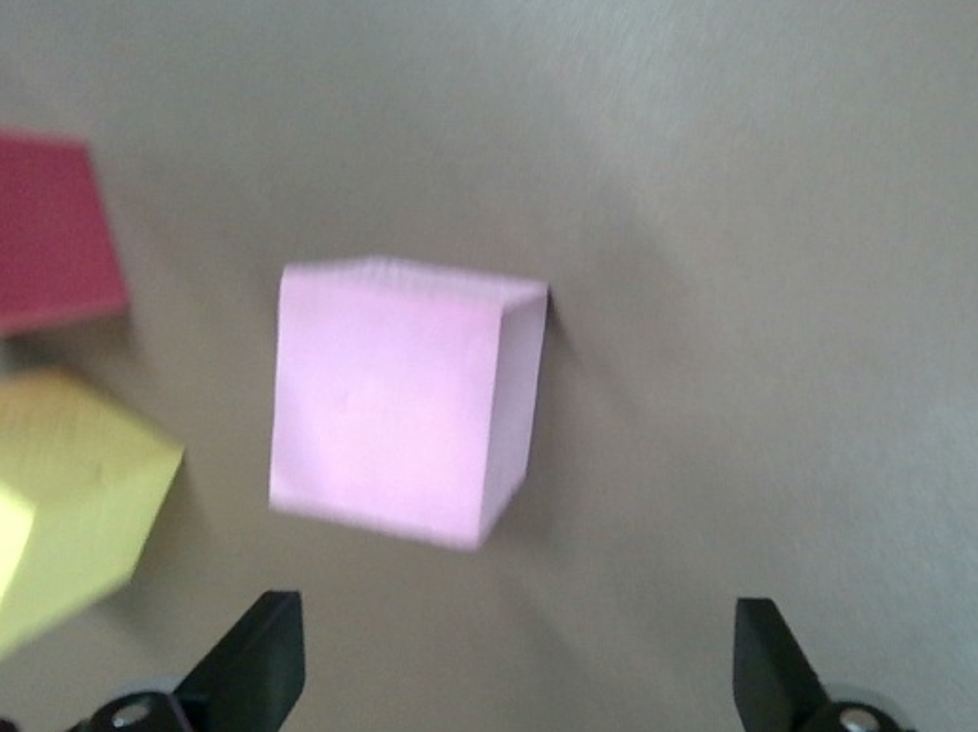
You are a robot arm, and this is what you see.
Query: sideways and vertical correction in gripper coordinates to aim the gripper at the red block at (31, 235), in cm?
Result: Left 15.9 centimeters, up 9.5 centimeters.
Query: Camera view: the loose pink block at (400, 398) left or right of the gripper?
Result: Left.
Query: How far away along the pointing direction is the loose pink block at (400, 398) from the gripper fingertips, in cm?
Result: 2.6 centimeters.
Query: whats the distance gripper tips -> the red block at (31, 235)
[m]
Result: 0.199 meters.
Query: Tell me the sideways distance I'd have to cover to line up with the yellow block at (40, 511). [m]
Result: Left 0.143 meters.
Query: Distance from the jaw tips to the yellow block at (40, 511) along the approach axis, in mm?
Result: 49 millimeters.
